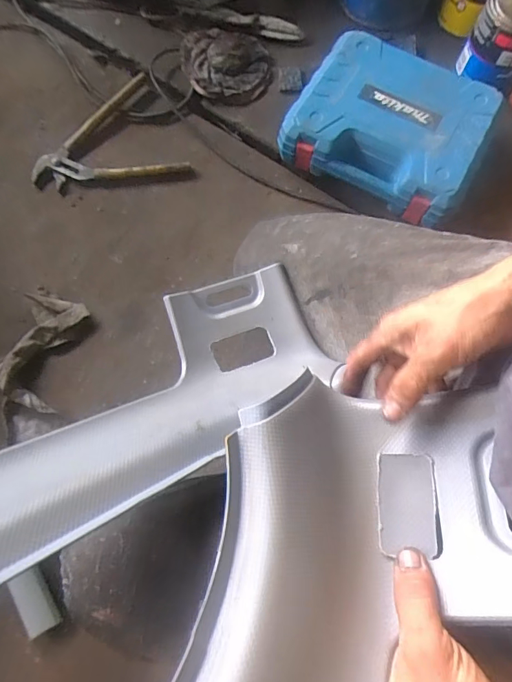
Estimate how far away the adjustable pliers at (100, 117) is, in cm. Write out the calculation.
Opposite edges: (31, 180), (192, 167)
Real span parallel to the image plane ≈ 25.7 cm
Apparent span = √((192 − 31)² + (180 − 167)²) = 162 px
Focal length ≈ 440 px
Distance = focal length × real span ÷ apparent span = 440 × 25.7 ÷ 162 = 69.8 cm
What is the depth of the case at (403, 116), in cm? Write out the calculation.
Opposite edges: (306, 84), (479, 169)
Real span parallel to the image plane ≈ 30.3 cm
Apparent span = √((479 − 306)² + (169 − 84)²) = 193 px
Distance = focal length × real span ÷ apparent span = 440 × 30.3 ÷ 193 = 69.1 cm
